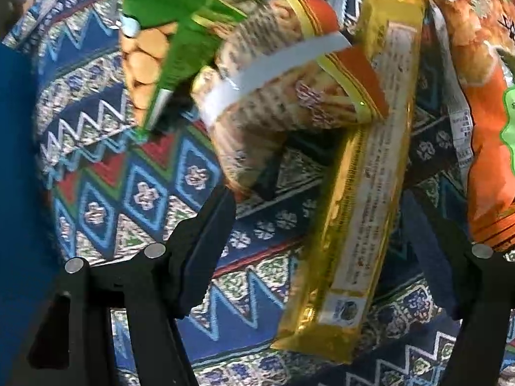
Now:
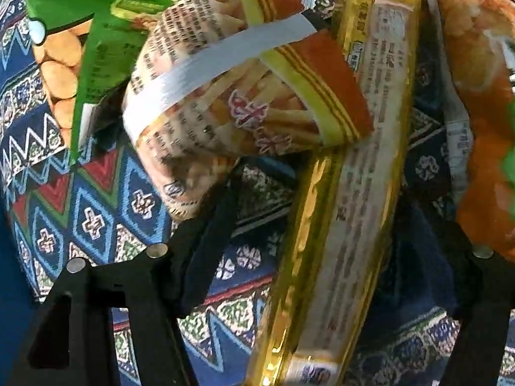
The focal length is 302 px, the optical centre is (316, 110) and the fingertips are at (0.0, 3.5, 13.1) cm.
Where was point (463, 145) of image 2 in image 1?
[465, 128]
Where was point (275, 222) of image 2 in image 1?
[309, 190]
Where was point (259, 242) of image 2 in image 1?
[296, 207]
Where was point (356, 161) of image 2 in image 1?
[377, 135]
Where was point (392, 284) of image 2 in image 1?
[401, 243]
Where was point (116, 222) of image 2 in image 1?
[169, 194]
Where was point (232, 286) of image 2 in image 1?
[272, 245]
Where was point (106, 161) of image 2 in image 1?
[162, 142]
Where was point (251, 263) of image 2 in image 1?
[289, 225]
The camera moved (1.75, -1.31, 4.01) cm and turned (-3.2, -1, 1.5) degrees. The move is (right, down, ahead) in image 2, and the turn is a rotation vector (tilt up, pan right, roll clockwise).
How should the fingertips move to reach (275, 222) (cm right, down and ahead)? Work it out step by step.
Same point in image 1: (309, 190)
Lens distortion: small
Corrected for the turn = (309, 190) rotated by (3.2, 1, -1.5) degrees = (316, 172)
Parallax in y = 172 - 222 = -50 px
Pixels from centre = 172 - 110 = 62 px
Depth = (focal length * move down - pixels from centre * move ahead) / parallax = (302 * (-1.31) - 62 * 4.01) / (-50) = (-395.62 - 248.62) / (-50) = -644.24 / (-50) = 12.9 cm
Right of the camera ≈ -1.9 cm
Down from the camera ≈ 5.1 cm
Offset = (right, down, depth) - fingertips = (-1.9, 5.1, 12.9) - (0.0, 3.5, 13.1) = (-1.9, 1.6, -0.2) cm
Is that point where the fingertips would close? maybe
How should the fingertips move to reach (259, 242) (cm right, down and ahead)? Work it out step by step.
Same point in image 1: (296, 207)
Lens distortion: too large to triangulate
Estimated depth ≈ 11.9 cm
Right of the camera ≈ -2.5 cm
Down from the camera ≈ 5.7 cm
Offset = (right, down, depth) - fingertips = (-2.5, 5.7, 11.9) - (0.0, 3.5, 13.1) = (-2.5, 2.2, -1.2) cm
Is that point where the fingertips would close? no
